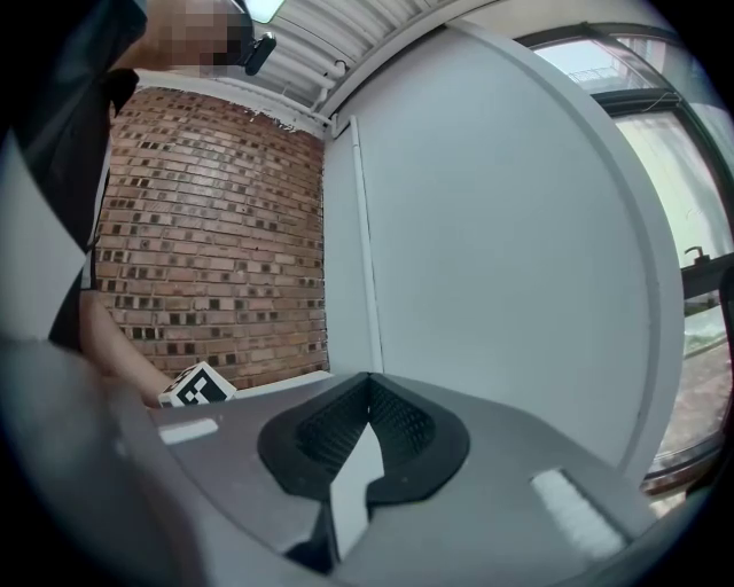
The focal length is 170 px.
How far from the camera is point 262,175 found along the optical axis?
0.798m

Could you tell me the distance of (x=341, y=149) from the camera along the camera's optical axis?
38.93 inches

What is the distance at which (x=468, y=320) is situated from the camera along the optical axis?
1.486 feet

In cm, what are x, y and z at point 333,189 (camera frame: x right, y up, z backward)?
(-24.2, 63.8, -100.8)

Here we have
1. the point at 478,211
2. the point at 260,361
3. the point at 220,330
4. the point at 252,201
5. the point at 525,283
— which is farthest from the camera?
the point at 252,201

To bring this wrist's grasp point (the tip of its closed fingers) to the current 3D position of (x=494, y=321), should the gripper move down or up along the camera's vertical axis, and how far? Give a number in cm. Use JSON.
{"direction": "down", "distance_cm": 3.4}

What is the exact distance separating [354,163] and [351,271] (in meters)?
0.600

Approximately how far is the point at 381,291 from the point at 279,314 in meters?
0.528

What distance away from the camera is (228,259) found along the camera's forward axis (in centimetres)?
66.1

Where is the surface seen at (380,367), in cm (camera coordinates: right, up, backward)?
(3.7, -31.4, -65.6)

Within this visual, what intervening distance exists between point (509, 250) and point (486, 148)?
34.6cm

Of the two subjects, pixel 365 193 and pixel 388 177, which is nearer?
pixel 388 177

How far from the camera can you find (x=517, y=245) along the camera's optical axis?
0.364m

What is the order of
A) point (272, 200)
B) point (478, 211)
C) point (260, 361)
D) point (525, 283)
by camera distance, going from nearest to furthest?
point (525, 283) < point (478, 211) < point (260, 361) < point (272, 200)

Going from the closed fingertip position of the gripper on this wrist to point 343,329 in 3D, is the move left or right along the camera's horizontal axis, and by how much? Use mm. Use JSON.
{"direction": "left", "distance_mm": 133}

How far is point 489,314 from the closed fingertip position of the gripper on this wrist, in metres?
0.449

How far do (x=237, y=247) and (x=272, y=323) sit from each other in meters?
0.408

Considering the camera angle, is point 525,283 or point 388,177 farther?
point 388,177

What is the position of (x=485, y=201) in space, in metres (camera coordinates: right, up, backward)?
(0.334, 0.256, -0.418)

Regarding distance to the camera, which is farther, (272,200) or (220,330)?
(272,200)

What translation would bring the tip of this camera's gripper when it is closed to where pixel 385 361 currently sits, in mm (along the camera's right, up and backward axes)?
(66, -235, -547)

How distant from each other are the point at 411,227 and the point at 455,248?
18.8 centimetres

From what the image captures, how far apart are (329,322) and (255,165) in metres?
1.027

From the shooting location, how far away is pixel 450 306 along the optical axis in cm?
49.4

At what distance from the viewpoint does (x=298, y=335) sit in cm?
85.9

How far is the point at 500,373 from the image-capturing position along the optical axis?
375 mm

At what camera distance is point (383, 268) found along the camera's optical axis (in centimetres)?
68.5
